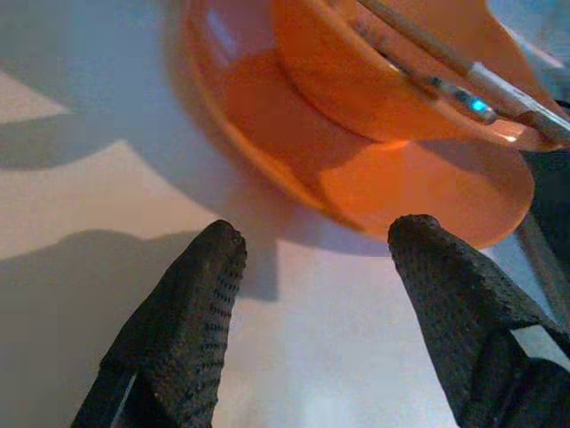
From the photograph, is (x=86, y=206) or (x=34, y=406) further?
(x=86, y=206)

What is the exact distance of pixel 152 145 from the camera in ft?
0.427

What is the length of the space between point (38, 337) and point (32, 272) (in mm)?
18

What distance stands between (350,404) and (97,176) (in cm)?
10.9

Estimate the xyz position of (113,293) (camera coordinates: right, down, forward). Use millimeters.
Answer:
(-49, 22, 99)

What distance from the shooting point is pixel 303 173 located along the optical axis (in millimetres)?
147

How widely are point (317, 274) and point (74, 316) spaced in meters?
0.078

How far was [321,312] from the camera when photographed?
0.126m

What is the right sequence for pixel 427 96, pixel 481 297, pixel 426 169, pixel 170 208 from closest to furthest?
pixel 481 297, pixel 427 96, pixel 170 208, pixel 426 169

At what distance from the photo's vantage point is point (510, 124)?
121mm

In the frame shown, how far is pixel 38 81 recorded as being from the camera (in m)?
0.124

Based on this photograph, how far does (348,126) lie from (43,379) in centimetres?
14.4

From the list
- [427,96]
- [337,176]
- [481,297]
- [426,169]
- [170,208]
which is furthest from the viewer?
[426,169]

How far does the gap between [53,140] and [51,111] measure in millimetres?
12

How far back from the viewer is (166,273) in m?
0.076

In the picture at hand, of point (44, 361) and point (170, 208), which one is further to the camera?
point (170, 208)

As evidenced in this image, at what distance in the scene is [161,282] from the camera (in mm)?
73

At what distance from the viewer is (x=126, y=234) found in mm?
110

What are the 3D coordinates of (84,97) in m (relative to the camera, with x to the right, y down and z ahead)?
(-0.074, -0.042, 0.128)

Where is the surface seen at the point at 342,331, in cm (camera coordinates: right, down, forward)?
(1.9, 4.1, 12.6)

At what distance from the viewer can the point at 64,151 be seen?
115 mm

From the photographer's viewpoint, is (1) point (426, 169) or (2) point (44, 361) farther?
(1) point (426, 169)

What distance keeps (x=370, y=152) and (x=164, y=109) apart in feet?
0.318
